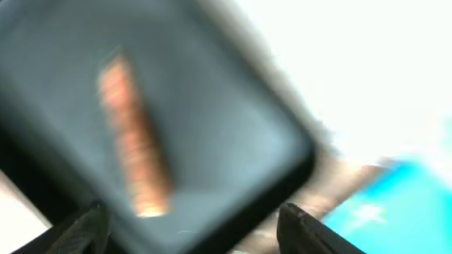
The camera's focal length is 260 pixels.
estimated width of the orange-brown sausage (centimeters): 3.3
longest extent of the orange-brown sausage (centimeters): 12.9
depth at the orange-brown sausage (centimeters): 19.8
